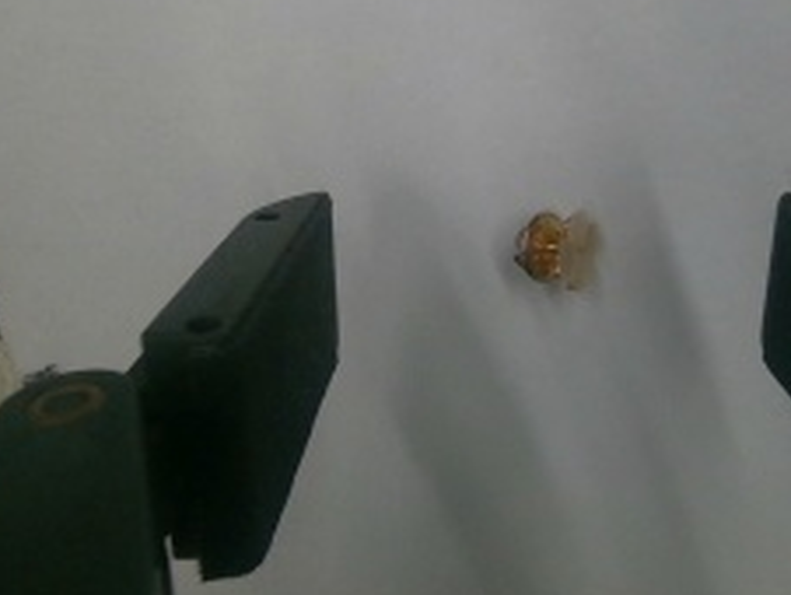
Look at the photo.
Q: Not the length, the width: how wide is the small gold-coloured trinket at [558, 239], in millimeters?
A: 13 mm
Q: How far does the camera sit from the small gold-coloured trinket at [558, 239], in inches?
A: 4.8 in
